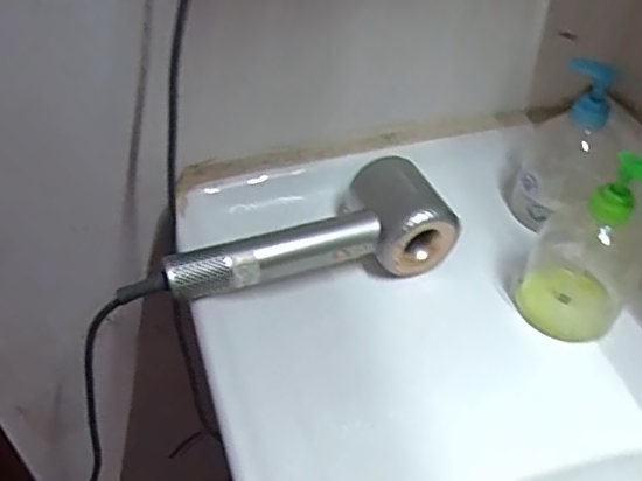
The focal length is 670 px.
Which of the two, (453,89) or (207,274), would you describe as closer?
(207,274)

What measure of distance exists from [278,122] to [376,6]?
141mm

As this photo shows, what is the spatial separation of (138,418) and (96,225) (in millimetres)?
481

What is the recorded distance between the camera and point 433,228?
1.884ft

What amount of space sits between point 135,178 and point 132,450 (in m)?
0.602

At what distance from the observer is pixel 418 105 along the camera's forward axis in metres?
0.672

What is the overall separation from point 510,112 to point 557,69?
0.062 m

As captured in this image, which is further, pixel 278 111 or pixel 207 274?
pixel 278 111

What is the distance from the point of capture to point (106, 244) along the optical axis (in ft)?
2.258

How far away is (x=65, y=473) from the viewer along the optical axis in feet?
3.228

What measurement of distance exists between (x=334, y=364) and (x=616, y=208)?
0.249 metres

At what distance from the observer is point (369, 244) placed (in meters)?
0.578

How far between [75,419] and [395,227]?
55.4cm

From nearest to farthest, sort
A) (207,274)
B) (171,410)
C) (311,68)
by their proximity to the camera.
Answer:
(207,274) < (311,68) < (171,410)

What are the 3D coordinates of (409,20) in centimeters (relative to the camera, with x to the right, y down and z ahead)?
(8.0, -19.9, 60.9)

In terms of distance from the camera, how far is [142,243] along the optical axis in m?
0.704

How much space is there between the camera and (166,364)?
979 mm

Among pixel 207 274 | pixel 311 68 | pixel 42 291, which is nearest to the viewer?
pixel 207 274

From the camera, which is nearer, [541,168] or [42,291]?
[541,168]

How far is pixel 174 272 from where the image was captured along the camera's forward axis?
0.524m

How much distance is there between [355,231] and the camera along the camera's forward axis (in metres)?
0.570

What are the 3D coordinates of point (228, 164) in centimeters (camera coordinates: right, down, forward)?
(-9.0, -7.4, 65.4)

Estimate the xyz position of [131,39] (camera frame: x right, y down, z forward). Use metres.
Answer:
(-0.150, -0.159, 0.530)
